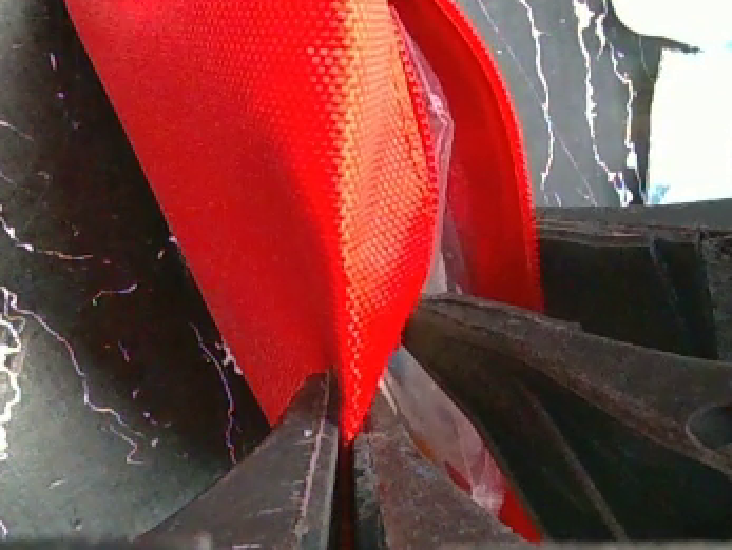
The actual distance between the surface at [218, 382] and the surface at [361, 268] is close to 14.9 centimeters.
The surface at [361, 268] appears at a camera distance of 10.9 centimeters.
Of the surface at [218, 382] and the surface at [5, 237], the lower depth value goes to the surface at [5, 237].
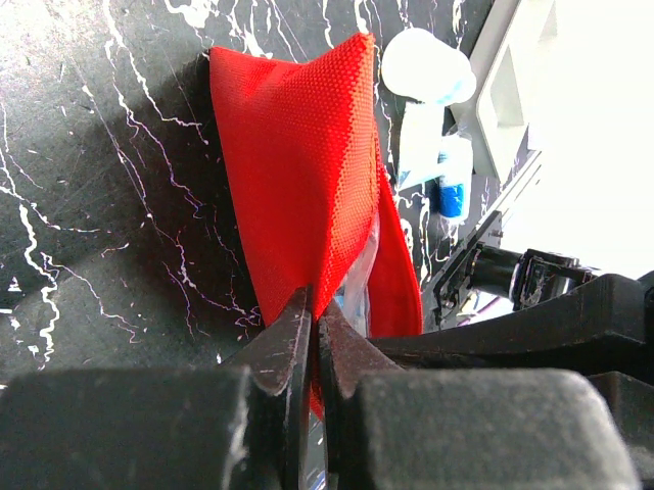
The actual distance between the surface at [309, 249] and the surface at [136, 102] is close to 11.2 centimeters.
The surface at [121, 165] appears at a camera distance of 17.7 centimeters.
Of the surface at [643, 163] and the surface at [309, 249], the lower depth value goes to the surface at [309, 249].
